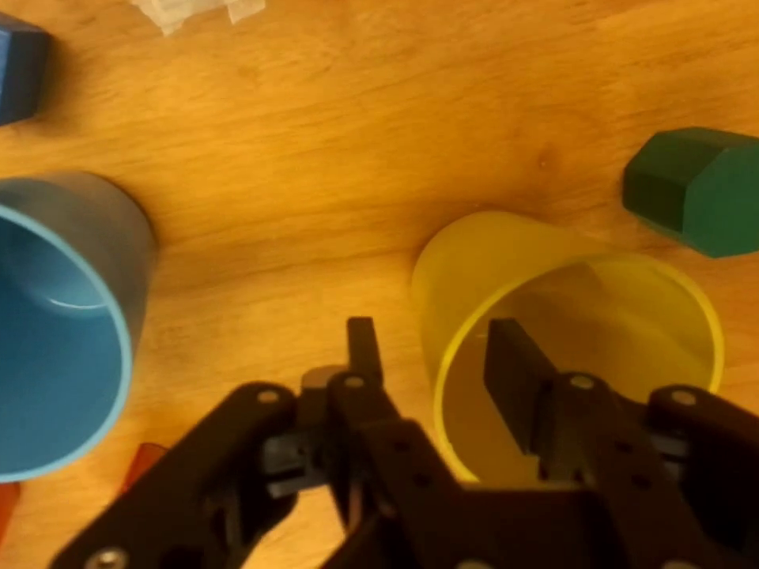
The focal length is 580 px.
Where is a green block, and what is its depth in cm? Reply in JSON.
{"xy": [738, 197], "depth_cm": 18.5}
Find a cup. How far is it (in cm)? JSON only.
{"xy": [477, 252], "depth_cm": 17.8}
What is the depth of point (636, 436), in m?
0.100
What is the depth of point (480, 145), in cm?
21.5
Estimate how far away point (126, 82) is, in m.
0.199
